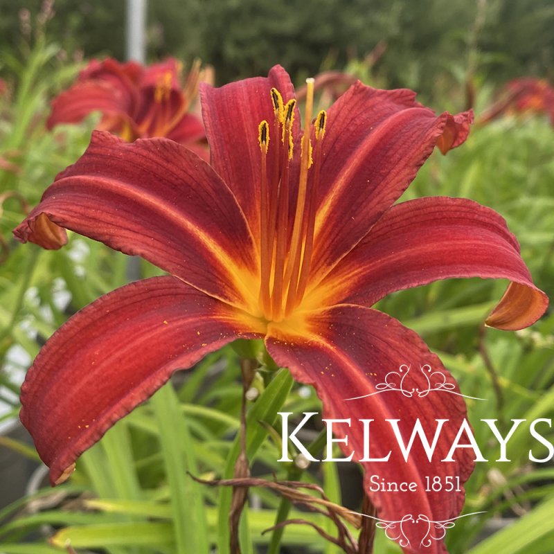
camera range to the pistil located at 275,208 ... 0.250 metres
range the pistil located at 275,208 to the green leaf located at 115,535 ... 0.144 metres
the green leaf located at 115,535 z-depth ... 0.328 metres
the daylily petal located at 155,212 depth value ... 0.244 metres
